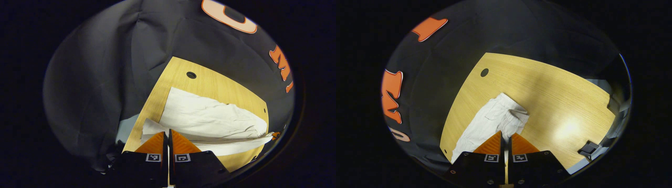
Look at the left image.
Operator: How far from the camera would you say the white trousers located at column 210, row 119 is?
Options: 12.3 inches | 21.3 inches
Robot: 12.3 inches
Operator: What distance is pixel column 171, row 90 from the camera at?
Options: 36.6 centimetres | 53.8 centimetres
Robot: 36.6 centimetres
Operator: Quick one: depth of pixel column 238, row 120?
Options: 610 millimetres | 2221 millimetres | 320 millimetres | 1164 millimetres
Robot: 320 millimetres
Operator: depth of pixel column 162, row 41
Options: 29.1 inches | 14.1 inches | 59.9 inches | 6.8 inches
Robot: 14.1 inches
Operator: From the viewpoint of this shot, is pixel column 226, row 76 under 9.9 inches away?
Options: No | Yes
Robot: No
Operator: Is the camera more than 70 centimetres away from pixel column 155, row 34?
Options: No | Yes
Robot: No
